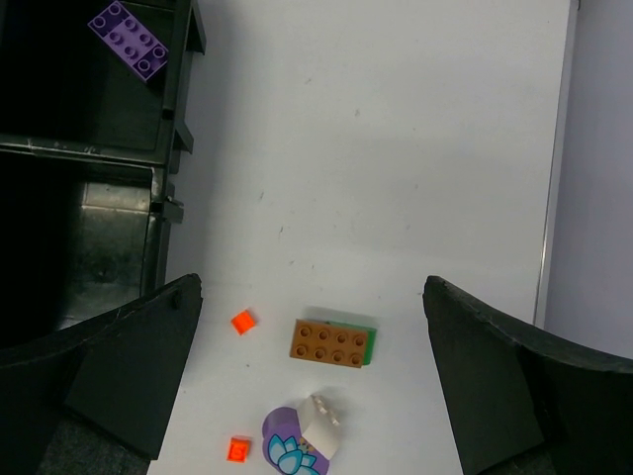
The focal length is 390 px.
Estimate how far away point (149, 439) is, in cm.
10.7
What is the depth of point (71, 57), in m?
0.321
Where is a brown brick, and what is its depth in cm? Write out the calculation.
Position in the image: (333, 342)
Opposite edges: (293, 337), (365, 350)
Span in pixels = √((365 − 293)² + (350 − 337)²) = 73 px
Real span ≈ 6.4 cm
Depth = focal length × real span ÷ span in pixels = 390 × 6.4 ÷ 73 = 34.2 cm
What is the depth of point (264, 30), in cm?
35.3
